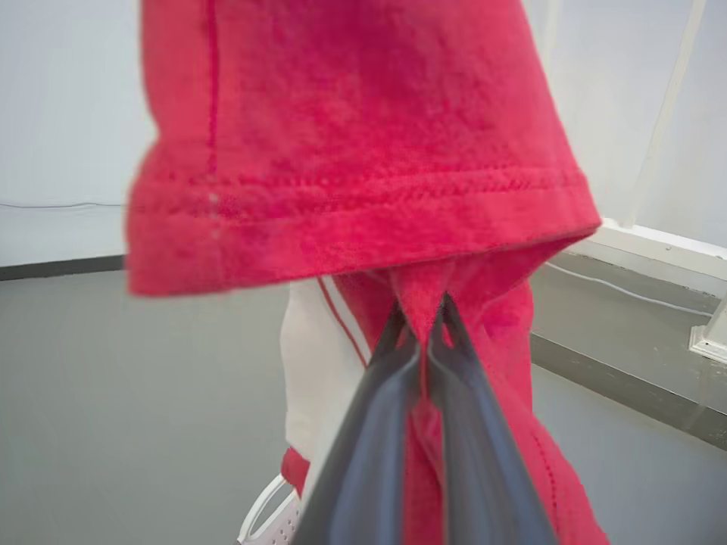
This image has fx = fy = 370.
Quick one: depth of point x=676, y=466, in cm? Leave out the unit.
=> 50.3
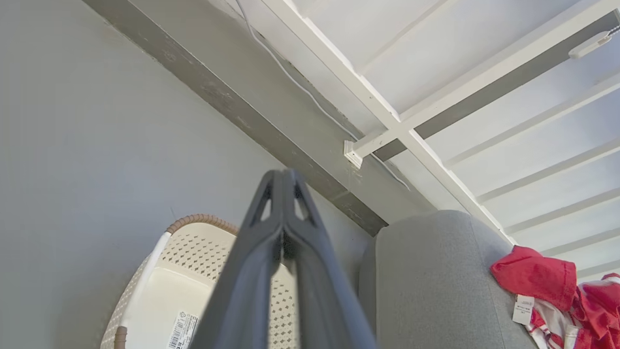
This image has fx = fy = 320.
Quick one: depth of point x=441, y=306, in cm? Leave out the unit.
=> 59.3
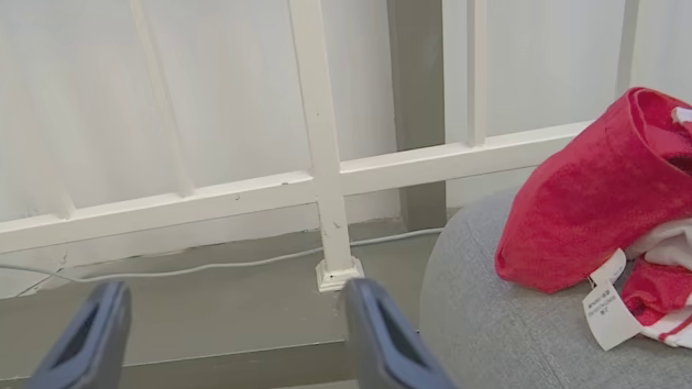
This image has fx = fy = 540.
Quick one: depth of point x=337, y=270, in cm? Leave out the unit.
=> 84.9
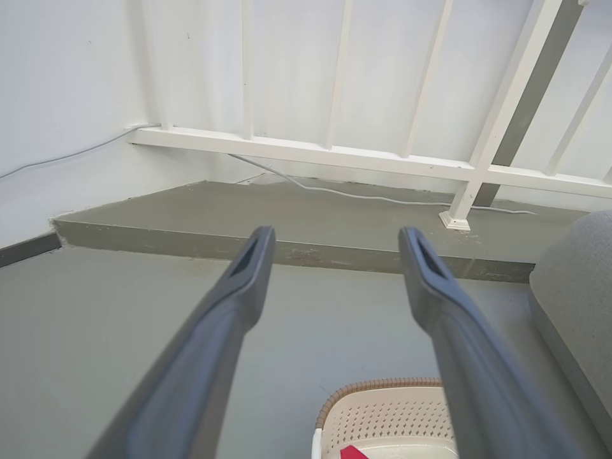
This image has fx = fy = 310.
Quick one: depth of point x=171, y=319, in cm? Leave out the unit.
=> 64.4
